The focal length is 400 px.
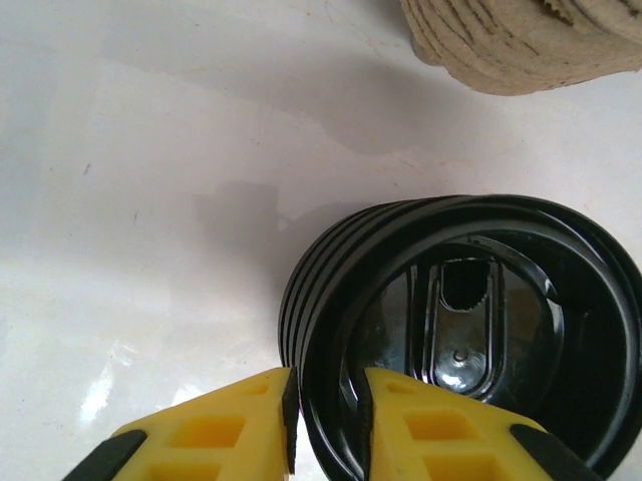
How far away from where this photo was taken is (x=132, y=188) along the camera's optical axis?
0.454ft

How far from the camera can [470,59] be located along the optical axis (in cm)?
10.7

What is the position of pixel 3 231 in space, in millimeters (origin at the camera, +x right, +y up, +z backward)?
(-107, 3, -131)

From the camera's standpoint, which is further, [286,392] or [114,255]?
[114,255]

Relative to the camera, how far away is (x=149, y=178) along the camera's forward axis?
139mm

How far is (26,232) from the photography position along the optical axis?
0.132 metres

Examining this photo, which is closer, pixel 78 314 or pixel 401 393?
pixel 401 393

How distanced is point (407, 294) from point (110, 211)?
10.5 centimetres

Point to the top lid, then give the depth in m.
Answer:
(461,341), 0.118 m

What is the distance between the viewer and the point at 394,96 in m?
0.156

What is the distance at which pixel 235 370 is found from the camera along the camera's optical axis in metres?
0.150

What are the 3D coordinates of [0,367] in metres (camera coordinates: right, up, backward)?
(-0.110, -0.044, -0.134)

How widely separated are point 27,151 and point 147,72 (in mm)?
48

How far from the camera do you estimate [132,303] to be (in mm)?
141

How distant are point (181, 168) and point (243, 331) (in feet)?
0.211

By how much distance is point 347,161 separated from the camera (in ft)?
0.504

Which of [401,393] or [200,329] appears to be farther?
[200,329]

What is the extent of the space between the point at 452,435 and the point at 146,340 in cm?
11.4
